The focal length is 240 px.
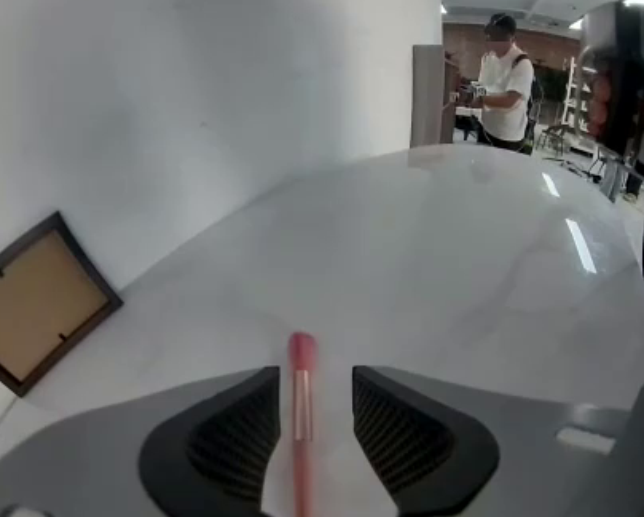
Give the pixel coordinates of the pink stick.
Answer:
(300, 430)

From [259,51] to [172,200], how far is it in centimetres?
25.0

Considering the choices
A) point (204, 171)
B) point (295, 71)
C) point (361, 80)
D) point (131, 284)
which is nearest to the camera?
point (131, 284)

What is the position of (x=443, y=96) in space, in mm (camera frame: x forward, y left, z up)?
(885, -547, 720)

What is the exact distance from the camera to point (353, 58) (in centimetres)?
47.0

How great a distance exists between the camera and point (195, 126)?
0.251 meters

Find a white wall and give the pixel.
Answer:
(128, 39)

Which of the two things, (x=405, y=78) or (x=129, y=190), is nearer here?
(x=129, y=190)

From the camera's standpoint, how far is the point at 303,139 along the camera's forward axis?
420mm

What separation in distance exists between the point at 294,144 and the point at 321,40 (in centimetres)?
22.6

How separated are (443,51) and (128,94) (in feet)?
3.651

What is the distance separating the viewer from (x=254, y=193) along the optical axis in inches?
14.23

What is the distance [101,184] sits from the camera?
18.5 cm

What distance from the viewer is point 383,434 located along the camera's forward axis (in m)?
0.074

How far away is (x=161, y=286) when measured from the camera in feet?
0.774

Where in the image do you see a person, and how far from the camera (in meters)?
(506, 88), 1.223 meters

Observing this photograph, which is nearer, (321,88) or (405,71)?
(321,88)

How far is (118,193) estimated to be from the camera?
0.204 m

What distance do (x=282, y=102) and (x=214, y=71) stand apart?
0.132m

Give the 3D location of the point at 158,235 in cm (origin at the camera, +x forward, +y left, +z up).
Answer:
(25.5, 19.6, 2.7)
